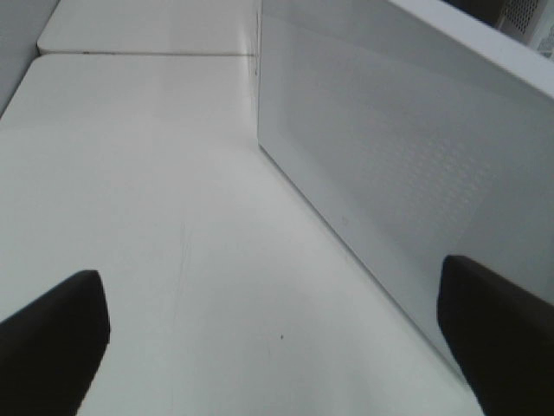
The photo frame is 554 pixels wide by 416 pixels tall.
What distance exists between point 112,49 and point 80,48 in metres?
0.05

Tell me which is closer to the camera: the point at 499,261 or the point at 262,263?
the point at 499,261

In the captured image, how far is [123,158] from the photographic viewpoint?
0.53m

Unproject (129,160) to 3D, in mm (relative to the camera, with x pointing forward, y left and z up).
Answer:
(529, 180, 35)

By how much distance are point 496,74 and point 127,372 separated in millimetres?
346

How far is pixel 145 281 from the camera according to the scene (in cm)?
41.5

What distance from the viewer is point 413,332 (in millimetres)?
392

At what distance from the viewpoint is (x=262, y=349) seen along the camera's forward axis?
0.37 m

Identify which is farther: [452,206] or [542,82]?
[452,206]

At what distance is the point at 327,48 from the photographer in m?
0.36

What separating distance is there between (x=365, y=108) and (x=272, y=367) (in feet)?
0.76

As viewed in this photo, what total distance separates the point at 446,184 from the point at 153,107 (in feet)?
1.43

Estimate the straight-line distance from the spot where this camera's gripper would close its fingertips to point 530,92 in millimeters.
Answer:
191

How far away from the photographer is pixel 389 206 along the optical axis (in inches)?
14.42

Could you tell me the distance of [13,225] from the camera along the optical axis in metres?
0.45

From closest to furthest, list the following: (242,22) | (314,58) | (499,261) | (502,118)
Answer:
(502,118), (499,261), (314,58), (242,22)

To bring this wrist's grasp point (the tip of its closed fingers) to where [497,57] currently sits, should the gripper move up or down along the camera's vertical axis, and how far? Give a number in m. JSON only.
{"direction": "up", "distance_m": 0.106}

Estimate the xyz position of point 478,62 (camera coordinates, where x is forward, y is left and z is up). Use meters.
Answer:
(0.248, -0.117, 0.073)

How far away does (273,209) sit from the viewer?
1.592 feet

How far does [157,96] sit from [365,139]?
1.216 feet

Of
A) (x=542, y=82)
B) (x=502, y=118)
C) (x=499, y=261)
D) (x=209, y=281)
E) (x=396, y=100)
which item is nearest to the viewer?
(x=542, y=82)

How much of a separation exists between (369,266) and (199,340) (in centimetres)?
17.8

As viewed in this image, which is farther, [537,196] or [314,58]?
[314,58]

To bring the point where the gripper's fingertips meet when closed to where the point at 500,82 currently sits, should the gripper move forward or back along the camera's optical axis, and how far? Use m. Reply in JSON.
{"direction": "forward", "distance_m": 0.120}

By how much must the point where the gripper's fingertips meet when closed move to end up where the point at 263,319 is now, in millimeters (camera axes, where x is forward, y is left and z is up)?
(273, 11, -88)

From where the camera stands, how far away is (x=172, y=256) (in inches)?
17.15

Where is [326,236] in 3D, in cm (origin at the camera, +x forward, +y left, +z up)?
(46.3, -5.6, -5.1)
